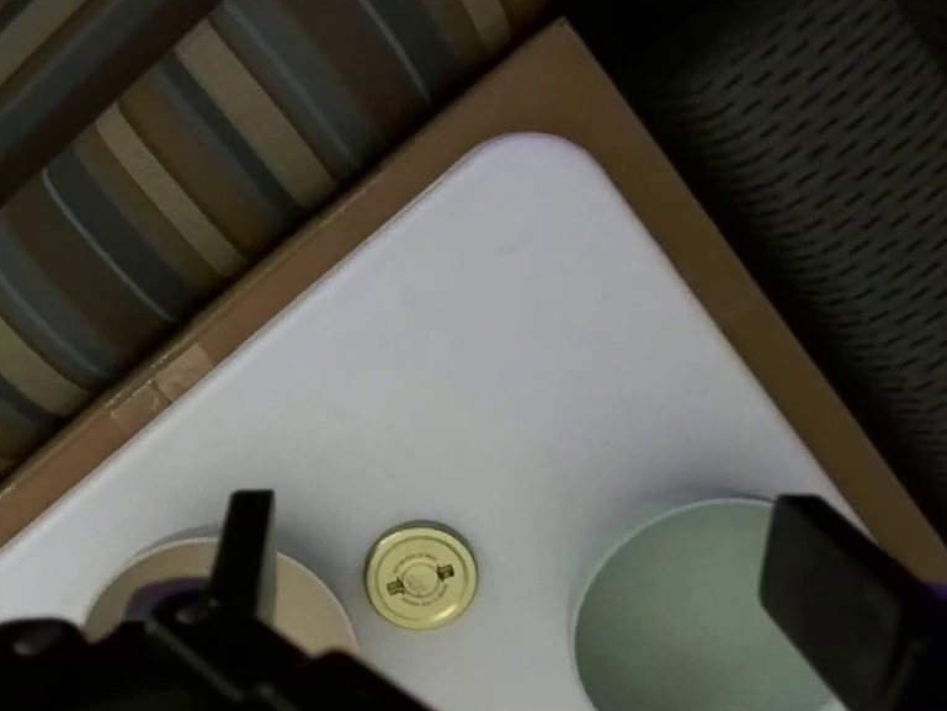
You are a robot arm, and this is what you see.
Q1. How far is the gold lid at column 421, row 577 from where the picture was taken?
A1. It's roughly 0.538 metres from the lens.

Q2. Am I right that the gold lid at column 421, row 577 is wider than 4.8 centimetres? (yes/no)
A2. yes

